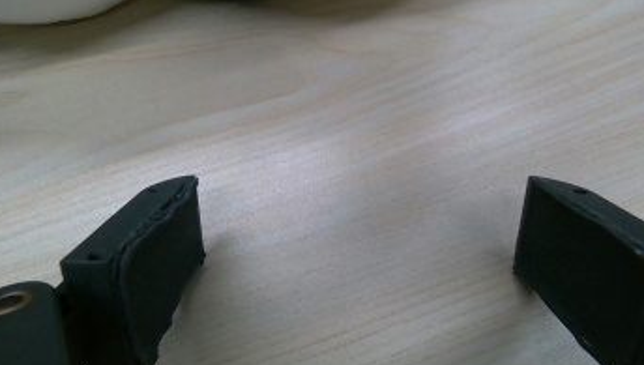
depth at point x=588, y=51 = 13.6 centimeters.
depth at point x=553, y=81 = 13.0 centimeters.
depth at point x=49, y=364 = 4.8 centimeters.
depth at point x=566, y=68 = 13.3 centimeters.
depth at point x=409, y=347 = 9.5 centimeters.
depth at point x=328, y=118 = 12.5 centimeters.
